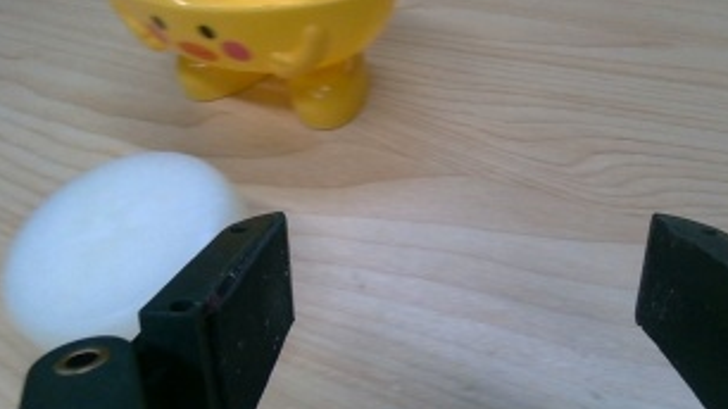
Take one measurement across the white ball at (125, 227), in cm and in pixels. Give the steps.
Actual span ≈ 6.3 cm
Endpoints: (28, 337), (188, 158)
Span in the image = √((188 - 28)² + (337 - 158)²) = 240 px
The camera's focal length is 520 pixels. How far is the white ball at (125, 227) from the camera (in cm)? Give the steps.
Distance from the camera = focal length × actual span / span in the image = 520 × 6.3 / 240 = 13.7 cm
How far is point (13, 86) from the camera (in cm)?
24.9
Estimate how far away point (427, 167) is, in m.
0.189
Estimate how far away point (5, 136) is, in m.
0.226
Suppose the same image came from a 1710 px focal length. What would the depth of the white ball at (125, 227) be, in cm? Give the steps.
Distance from the camera = focal length × actual span / span in the image = 1710 × 6.3 / 240 = 44.9 cm
